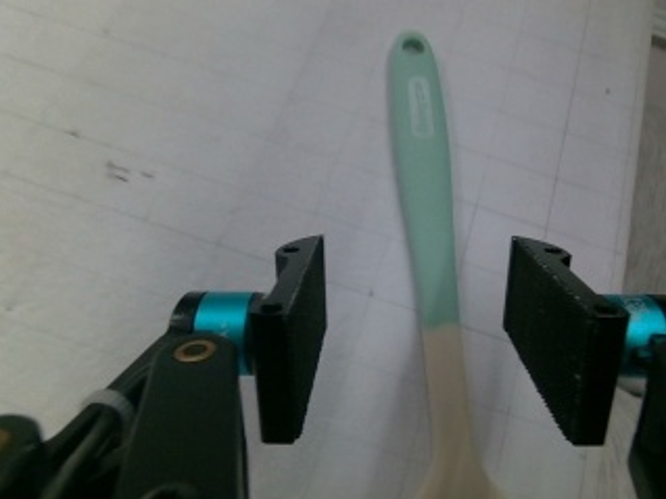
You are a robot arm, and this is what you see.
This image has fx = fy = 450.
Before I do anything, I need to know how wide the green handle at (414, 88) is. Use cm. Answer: 1.7 cm, roughly.
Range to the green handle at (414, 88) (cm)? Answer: About 16.2 cm from the camera.
